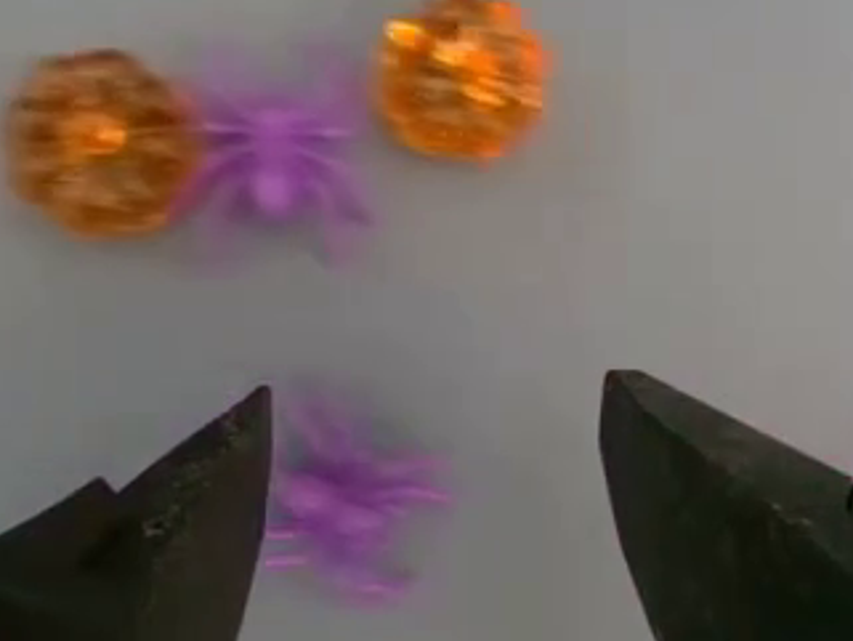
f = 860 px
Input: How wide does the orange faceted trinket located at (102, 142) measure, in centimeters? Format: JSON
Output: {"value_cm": 2.3}
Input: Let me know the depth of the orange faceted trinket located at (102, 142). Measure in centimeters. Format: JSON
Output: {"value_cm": 10.7}
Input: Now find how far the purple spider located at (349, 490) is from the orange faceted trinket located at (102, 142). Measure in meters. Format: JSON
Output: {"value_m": 0.059}
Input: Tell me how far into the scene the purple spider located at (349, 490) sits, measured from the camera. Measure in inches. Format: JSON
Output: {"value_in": 4.8}
